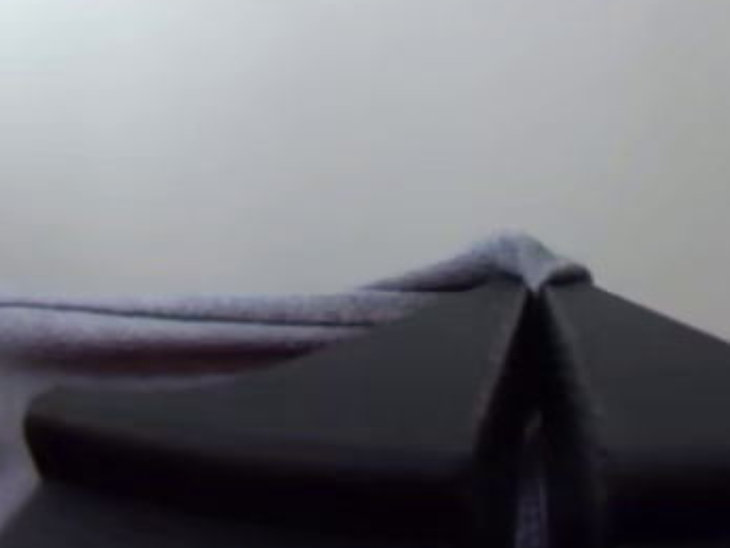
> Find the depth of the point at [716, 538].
1.6 inches
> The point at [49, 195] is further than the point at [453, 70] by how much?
11.4 inches
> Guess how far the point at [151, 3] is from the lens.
34.5 inches
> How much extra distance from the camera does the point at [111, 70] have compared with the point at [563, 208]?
9.2 inches
